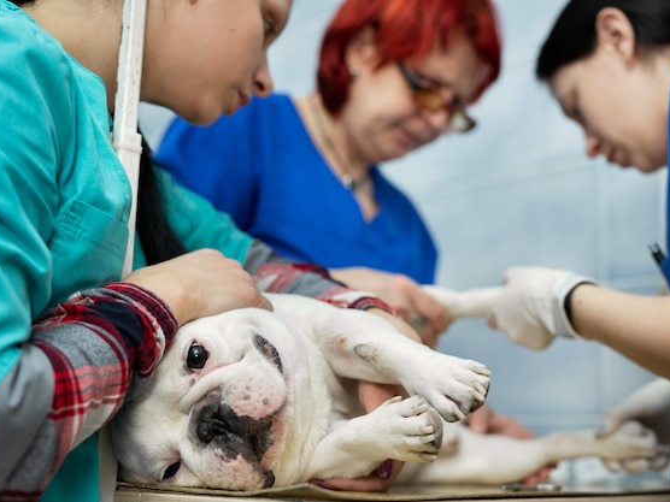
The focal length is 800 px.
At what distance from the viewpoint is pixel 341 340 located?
86 centimetres

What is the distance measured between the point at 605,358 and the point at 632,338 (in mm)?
795

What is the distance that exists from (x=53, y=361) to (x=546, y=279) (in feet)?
2.54

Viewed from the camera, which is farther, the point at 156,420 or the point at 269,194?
the point at 269,194

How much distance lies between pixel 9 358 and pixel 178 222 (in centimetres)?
59

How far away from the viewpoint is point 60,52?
2.18 feet

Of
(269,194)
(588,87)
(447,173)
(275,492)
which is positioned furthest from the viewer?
(447,173)

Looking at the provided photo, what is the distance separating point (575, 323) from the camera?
1096mm

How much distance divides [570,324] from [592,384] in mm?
725

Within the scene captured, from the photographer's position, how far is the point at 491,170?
80.3 inches

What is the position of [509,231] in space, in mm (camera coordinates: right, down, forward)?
(431, -48, 1970)

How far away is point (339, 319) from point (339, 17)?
1.03 metres

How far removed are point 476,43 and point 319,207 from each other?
48cm

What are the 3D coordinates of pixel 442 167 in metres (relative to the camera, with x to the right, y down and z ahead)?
(0.29, -0.23, 2.16)

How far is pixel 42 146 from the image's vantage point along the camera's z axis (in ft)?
2.01

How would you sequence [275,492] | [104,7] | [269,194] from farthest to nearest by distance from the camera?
[269,194] → [104,7] → [275,492]

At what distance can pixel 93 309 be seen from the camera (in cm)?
63

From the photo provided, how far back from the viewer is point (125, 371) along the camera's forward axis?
2.05ft

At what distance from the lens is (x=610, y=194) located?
70.1 inches

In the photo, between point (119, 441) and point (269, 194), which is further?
point (269, 194)

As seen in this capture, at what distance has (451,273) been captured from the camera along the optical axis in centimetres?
207

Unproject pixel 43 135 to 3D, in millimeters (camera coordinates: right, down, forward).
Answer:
(-224, -89, 617)

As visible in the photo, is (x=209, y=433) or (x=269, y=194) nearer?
(x=209, y=433)
